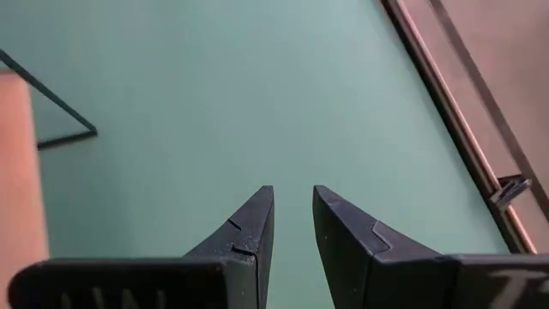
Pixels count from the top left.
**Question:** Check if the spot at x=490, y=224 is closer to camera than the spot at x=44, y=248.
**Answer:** No

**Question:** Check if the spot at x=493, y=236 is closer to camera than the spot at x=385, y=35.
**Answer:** Yes

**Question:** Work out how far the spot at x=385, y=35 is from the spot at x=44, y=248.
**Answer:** I'd say 55.7 cm.

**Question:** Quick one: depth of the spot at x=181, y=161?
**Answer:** I'd say 39.4 cm.

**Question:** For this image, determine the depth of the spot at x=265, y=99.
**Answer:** Maybe 43.5 cm.

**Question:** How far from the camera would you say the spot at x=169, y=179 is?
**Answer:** That's 38.6 cm.

